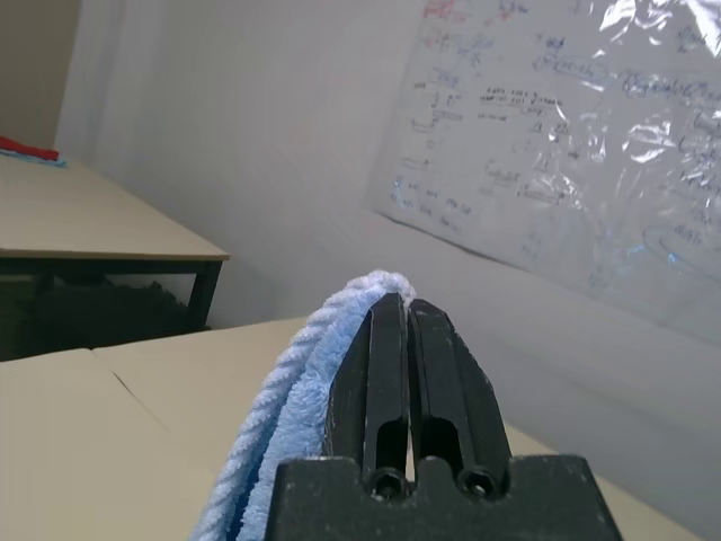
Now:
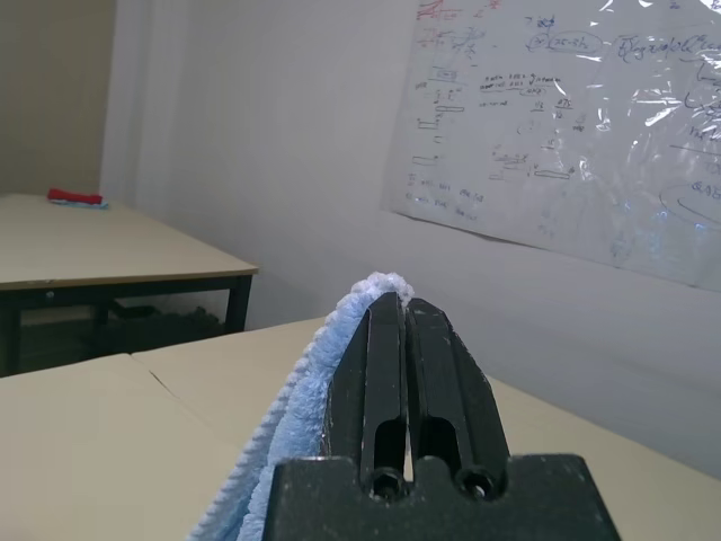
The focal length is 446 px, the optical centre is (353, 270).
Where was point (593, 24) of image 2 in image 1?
[600, 53]
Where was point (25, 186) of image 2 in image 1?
out of view
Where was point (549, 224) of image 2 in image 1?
[532, 246]
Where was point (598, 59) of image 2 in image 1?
[601, 89]
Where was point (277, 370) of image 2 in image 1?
[251, 376]
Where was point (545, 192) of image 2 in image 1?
[533, 213]
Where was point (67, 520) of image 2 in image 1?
out of view
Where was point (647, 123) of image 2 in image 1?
[639, 160]
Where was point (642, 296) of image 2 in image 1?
[613, 329]
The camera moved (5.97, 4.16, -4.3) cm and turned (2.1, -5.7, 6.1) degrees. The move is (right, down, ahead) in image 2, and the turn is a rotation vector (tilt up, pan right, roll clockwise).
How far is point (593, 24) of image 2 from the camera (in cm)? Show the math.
Same point in image 1: (600, 53)
Lens distortion: small
Corrected for the turn = (600, 53) rotated by (-2.1, 5.7, -6.1) degrees = (631, 32)
Parallax in x = 631 - 593 = 38 px
Pixels from centre = 631 - 353 = 278 px
Depth = (focal length * move right - pixels from centre * move ahead) / parallax = (446 * 5.97 - 278 * (-4.3)) / 38 = (2662.62 - (-1195.4)) / 38 = 3858.02 / 38 = 101.5 cm
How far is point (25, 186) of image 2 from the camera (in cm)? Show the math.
Same point in image 1: out of view, so can't triangulate
Depth by eye ≈ 197.3 cm
